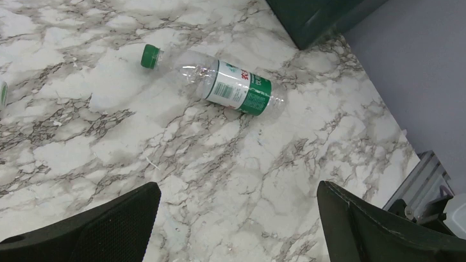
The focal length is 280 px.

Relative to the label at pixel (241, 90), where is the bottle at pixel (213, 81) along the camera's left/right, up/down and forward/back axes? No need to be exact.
4 cm left; 1 cm up; 1 cm back
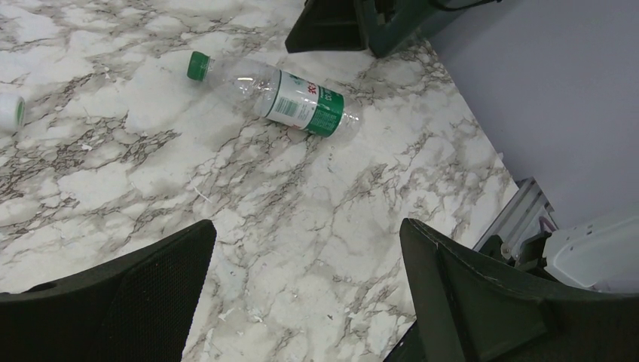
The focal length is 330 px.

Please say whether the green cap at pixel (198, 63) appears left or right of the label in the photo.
left
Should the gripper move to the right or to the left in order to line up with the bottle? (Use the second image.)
left
